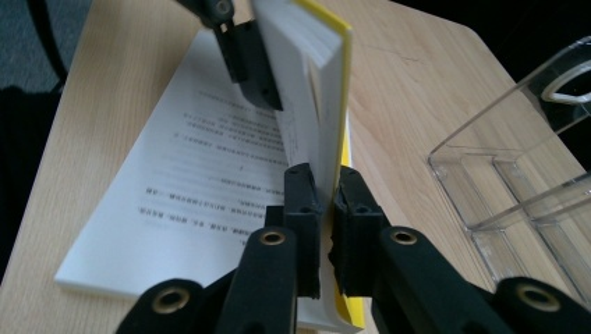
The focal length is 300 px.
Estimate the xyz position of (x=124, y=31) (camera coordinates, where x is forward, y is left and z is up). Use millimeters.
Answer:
(250, 141, 113)

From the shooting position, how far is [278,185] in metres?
0.221

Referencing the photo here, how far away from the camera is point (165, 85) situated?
0.767ft

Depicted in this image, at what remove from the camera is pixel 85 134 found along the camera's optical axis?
0.189 m

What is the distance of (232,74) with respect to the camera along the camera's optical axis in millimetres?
139

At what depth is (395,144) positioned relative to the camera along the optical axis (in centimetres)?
29.6

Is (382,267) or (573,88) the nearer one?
(382,267)

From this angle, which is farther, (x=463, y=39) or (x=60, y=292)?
(x=463, y=39)

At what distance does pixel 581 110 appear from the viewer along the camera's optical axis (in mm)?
274

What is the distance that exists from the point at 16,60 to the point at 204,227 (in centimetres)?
111.9

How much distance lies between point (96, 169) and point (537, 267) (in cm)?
35.9

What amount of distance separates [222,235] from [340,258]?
118 millimetres

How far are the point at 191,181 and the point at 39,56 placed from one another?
1.099 metres

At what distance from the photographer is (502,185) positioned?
32.2 centimetres

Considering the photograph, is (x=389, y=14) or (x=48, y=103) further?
(x=389, y=14)

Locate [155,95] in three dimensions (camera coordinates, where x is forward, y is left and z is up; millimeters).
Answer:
(225, 104, 53)

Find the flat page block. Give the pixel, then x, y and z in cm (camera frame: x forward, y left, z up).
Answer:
(181, 195), at (19.0, 7.1, -1.8)

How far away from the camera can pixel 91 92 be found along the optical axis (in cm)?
20.7
